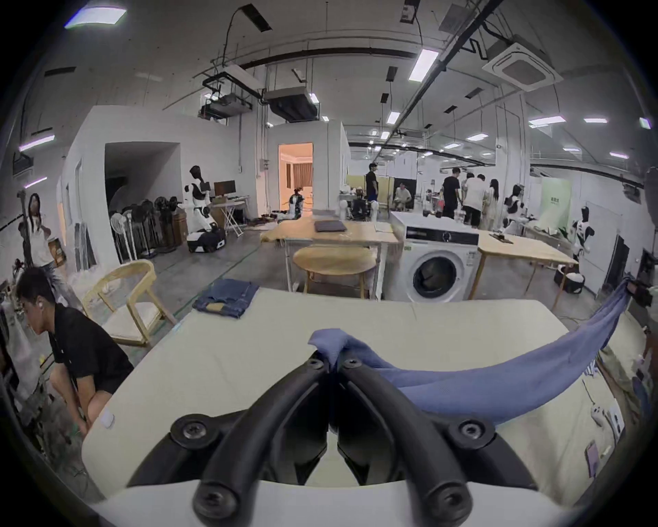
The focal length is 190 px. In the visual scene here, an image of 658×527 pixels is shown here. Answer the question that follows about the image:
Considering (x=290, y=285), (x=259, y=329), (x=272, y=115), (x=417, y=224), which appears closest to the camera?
(x=259, y=329)

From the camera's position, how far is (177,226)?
3.436 m

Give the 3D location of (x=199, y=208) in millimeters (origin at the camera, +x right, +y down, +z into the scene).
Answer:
(-2252, -972, 2838)

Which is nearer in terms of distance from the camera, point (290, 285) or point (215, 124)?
point (290, 285)

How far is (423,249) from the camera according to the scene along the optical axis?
119.4 centimetres

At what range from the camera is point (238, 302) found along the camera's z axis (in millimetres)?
773

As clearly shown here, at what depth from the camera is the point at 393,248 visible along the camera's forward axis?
139.2cm

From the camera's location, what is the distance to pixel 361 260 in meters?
1.658

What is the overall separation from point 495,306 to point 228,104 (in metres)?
5.998

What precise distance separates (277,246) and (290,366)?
10.412 feet

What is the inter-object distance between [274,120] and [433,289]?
676.0cm

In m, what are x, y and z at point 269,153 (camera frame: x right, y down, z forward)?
(-1.926, -3.560, 5.434)

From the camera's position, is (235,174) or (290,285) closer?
(290,285)

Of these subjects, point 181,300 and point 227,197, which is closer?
point 181,300

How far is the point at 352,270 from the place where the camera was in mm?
1504

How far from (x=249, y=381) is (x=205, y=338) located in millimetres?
266

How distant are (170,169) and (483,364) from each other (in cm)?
562.2

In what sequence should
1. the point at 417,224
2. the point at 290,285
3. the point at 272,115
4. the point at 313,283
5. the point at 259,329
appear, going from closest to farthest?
the point at 259,329, the point at 417,224, the point at 290,285, the point at 313,283, the point at 272,115

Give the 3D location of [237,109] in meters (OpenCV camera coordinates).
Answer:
(-2.529, -4.251, 3.872)

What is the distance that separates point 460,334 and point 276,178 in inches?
249.71

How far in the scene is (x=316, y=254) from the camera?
1.826 metres

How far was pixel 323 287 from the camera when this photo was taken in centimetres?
211.4

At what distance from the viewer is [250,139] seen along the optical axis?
4.648m
